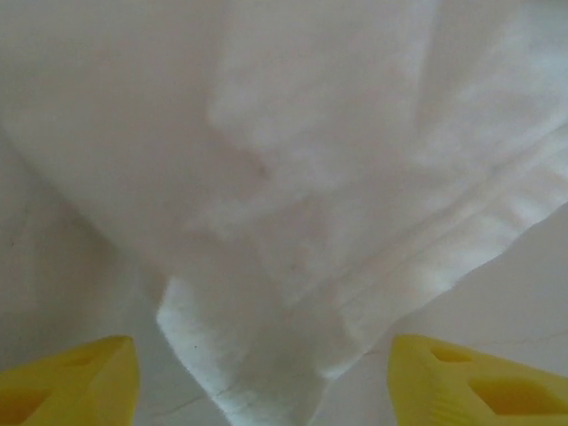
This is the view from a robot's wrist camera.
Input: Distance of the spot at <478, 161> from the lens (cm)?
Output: about 12.1 centimeters
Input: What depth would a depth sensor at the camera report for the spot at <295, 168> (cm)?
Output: about 10.7 centimeters
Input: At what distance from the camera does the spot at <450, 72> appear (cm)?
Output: about 11.3 centimeters
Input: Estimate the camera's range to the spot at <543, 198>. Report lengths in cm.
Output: about 12.9 centimeters
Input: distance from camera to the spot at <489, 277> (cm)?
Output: about 12.9 centimeters
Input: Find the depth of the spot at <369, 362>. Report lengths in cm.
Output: about 12.3 centimeters
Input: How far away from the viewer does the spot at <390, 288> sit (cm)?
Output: about 12.1 centimeters
